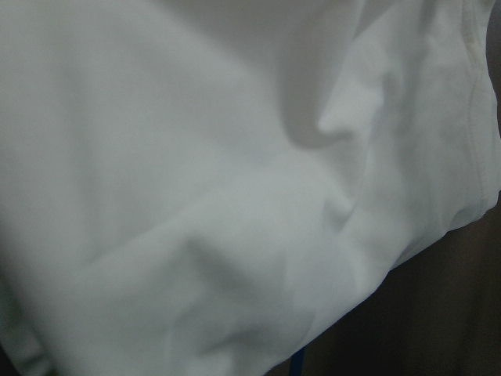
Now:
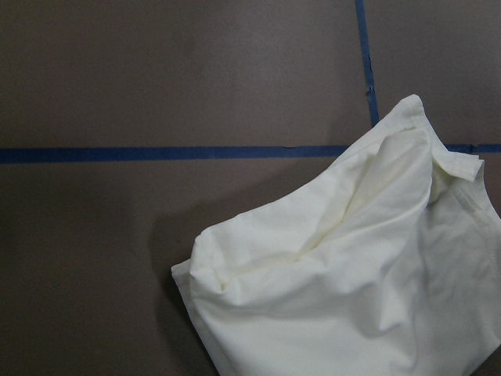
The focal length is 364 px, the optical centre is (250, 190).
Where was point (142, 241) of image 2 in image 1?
out of view
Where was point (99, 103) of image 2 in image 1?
out of view
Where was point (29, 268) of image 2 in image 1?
out of view
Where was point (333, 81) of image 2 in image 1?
out of view
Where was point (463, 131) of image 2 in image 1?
out of view
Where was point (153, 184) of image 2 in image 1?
out of view
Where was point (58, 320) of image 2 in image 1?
out of view
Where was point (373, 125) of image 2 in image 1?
out of view
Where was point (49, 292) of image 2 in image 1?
out of view
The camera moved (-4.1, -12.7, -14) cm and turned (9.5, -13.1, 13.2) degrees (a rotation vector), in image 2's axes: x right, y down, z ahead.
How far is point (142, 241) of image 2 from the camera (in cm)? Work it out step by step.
Match in image 1: out of view, so can't triangulate
Depth ≈ 26.5 cm
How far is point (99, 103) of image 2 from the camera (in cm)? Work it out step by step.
Match in image 1: out of view, so can't triangulate
Depth ≈ 26.5 cm
